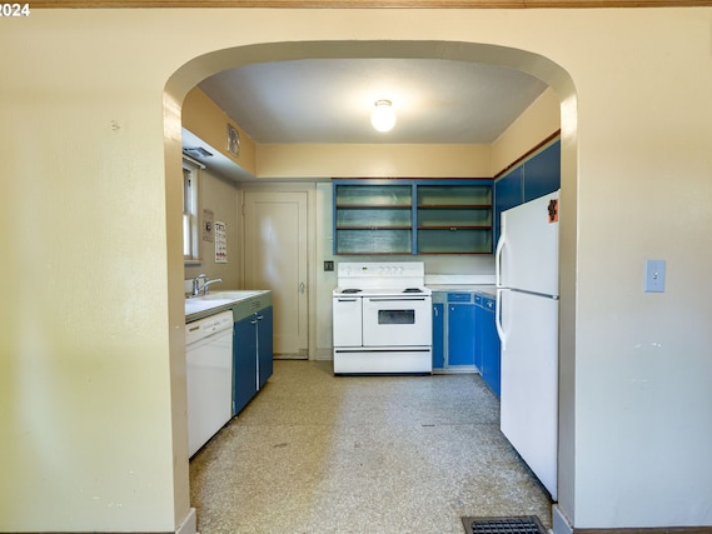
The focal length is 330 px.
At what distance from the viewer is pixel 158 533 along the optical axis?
1346 millimetres

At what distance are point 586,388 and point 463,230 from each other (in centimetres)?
278

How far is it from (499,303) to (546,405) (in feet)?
2.31

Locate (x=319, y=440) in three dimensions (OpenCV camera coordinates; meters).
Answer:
(-0.24, 1.18, 2.23)

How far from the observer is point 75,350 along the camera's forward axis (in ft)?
4.44

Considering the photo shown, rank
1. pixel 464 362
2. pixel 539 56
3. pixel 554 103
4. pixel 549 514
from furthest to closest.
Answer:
pixel 464 362 > pixel 554 103 > pixel 549 514 > pixel 539 56

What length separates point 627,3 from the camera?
120 cm

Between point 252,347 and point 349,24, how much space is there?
95.0 inches

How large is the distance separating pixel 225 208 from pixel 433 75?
2560 millimetres

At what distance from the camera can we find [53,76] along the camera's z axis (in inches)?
52.3

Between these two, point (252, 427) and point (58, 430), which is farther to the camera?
point (252, 427)

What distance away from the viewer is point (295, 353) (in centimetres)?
410

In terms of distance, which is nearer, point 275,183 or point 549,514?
point 549,514

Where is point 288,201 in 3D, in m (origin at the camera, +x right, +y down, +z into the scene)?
(-0.81, -0.80, 4.07)

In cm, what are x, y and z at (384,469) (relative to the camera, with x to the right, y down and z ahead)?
(17, 118, 189)

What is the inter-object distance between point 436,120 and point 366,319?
207 cm

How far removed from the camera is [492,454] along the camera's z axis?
6.62 feet

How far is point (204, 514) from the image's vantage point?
163 cm

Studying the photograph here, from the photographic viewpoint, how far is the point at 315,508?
5.32ft

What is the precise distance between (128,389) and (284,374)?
7.70 feet

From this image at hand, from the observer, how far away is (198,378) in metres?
2.07

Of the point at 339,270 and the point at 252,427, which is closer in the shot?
the point at 252,427

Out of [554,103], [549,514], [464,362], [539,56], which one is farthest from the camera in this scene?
[464,362]
